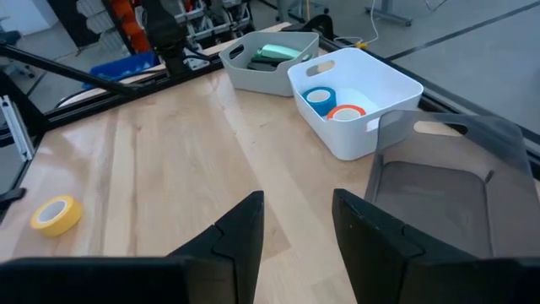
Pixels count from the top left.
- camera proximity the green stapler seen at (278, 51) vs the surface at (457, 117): surface at (457, 117)
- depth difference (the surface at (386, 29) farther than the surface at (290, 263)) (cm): 258.3
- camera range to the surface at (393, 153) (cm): 37.9
